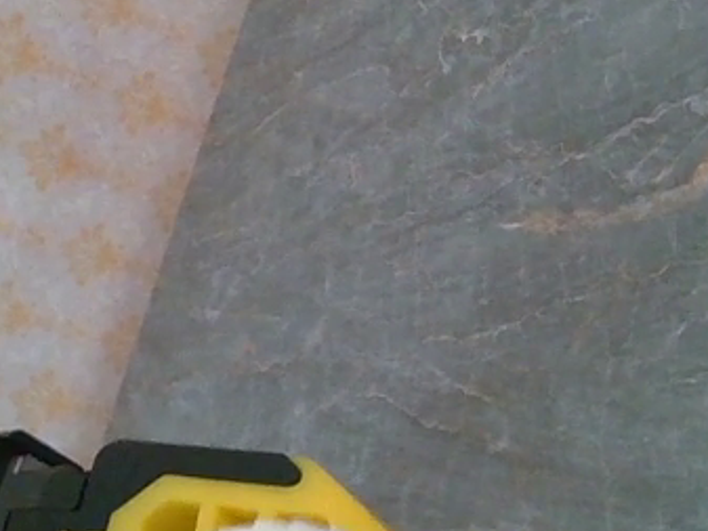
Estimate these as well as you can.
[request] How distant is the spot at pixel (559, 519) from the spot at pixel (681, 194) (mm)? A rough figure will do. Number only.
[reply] 137
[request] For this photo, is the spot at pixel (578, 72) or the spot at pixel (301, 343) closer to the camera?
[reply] spot at pixel (578, 72)
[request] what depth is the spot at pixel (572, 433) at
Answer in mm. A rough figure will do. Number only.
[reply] 338
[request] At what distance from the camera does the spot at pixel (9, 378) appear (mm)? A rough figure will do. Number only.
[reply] 703
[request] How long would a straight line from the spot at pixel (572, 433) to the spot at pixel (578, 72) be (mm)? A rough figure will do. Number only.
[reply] 165
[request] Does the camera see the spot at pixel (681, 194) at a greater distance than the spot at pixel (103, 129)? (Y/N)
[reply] N
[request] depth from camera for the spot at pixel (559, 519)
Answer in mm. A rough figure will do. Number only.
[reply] 332
